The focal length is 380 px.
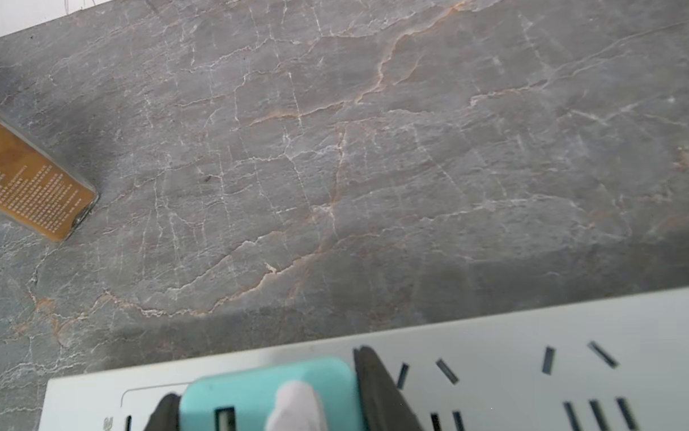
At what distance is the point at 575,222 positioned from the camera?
0.18m

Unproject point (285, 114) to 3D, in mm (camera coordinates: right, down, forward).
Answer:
(-39, -61, 241)

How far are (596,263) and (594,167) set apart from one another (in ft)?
0.14

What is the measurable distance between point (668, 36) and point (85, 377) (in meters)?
0.30

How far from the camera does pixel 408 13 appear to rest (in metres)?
0.25

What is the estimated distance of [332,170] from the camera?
21.5cm

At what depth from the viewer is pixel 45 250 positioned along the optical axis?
0.728 feet

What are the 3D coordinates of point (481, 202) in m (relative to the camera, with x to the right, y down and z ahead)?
(0.060, -0.006, 0.191)

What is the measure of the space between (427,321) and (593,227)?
75 millimetres

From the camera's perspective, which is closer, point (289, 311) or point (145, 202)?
point (289, 311)

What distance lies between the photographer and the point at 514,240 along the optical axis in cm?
18.1

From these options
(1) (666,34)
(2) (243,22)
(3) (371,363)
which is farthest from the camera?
(2) (243,22)

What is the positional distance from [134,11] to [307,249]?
1.054ft

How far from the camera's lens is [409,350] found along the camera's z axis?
0.452 feet

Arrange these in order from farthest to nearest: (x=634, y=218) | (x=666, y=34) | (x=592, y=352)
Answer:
(x=666, y=34)
(x=634, y=218)
(x=592, y=352)

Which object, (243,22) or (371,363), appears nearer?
(371,363)

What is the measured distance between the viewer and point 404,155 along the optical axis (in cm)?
21.0

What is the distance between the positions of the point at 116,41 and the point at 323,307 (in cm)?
32.5

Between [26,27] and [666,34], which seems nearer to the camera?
[666,34]

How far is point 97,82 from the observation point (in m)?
0.31

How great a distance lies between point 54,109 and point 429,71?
0.32 metres

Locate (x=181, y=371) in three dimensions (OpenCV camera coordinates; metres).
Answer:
(-0.065, 0.058, 0.143)

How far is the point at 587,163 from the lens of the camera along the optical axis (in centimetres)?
19.0
